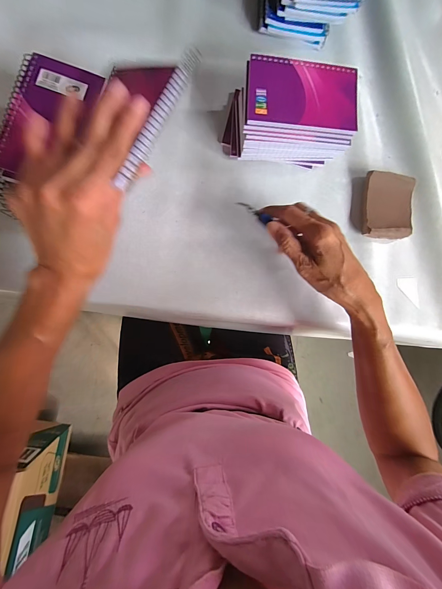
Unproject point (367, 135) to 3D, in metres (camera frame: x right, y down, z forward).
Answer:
(0.213, -0.231, 0.395)

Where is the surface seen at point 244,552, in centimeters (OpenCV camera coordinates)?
(1.3, 13.7, 14.4)

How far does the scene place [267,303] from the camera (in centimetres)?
36.2

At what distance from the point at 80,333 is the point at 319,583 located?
117.6 cm

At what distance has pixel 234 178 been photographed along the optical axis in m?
0.370

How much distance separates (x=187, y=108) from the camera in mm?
373

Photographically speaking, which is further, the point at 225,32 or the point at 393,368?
the point at 225,32

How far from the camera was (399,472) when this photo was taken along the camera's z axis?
0.304 m

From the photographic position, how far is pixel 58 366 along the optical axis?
1.118m

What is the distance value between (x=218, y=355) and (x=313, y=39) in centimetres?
50.4

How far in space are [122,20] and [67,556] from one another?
592 millimetres

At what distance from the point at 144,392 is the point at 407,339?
16.43 inches

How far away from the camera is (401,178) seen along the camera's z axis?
373mm

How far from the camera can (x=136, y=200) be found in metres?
0.358

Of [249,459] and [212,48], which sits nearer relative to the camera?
[249,459]

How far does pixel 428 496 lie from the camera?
236 mm

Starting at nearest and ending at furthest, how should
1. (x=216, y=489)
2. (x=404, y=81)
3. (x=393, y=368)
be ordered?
(x=216, y=489), (x=393, y=368), (x=404, y=81)

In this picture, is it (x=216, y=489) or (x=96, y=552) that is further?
(x=216, y=489)

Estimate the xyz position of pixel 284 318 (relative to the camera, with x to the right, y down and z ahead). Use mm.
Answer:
(86, 32, 369)

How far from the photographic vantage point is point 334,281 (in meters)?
0.265

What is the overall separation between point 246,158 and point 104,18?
11.12 inches

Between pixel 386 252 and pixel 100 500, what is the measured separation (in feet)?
1.386

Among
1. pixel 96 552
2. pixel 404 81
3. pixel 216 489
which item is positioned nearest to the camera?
pixel 96 552
